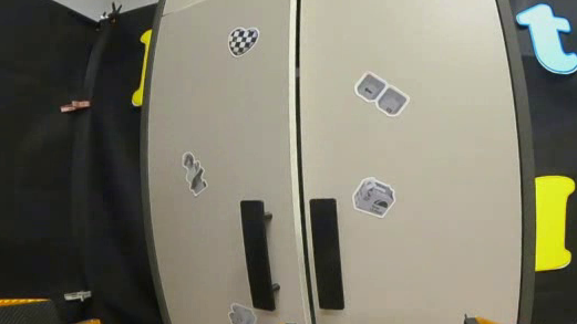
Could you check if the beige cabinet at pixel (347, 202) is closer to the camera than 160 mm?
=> No.
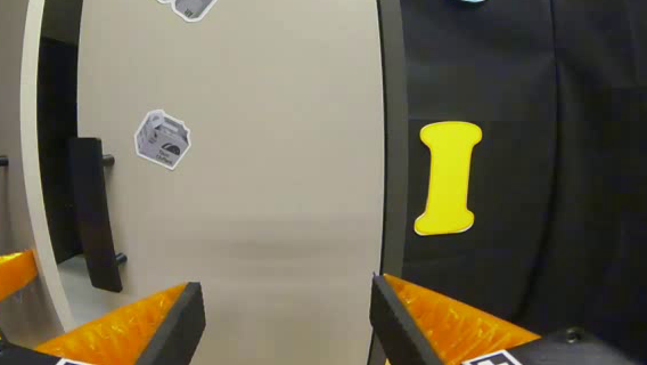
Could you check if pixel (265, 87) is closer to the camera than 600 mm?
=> Yes.
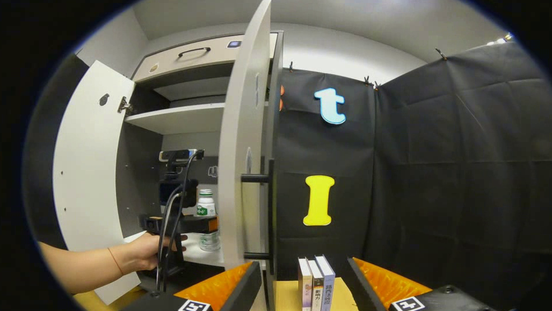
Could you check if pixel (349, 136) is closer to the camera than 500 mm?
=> No.
